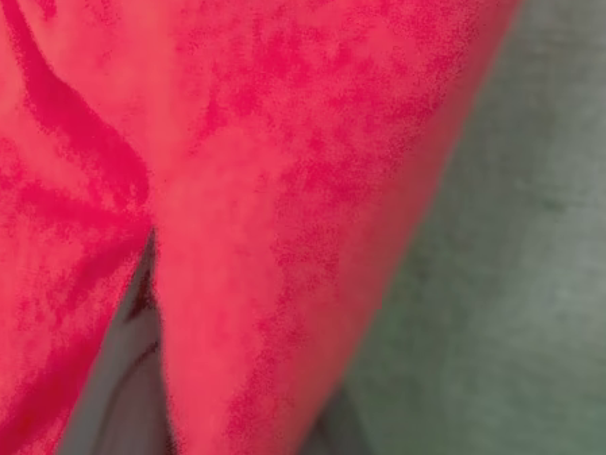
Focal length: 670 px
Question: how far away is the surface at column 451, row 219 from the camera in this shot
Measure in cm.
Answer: ~9.8 cm

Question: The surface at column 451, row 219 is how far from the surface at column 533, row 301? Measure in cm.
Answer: ~1.5 cm

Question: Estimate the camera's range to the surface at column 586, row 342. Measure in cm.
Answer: ~9.2 cm

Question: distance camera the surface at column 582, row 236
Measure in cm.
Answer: ~9.0 cm

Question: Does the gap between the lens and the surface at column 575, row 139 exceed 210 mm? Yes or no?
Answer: no

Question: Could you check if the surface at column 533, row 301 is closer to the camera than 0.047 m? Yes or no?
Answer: no

